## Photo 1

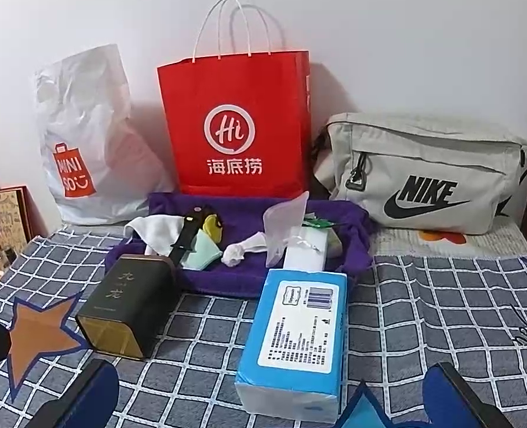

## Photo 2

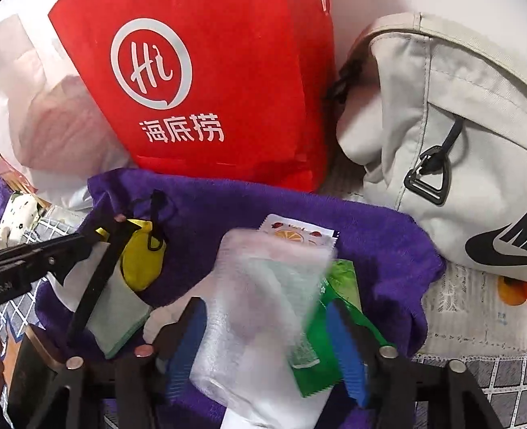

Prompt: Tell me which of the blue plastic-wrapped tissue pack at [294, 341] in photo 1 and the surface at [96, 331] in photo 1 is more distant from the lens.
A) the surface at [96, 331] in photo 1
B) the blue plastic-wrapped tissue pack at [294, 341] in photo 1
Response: A) the surface at [96, 331] in photo 1

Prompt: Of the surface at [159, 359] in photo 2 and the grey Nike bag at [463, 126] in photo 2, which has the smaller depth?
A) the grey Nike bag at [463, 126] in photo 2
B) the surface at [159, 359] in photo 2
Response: B) the surface at [159, 359] in photo 2

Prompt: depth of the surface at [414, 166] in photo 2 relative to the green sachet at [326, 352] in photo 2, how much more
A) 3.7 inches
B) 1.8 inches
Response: B) 1.8 inches

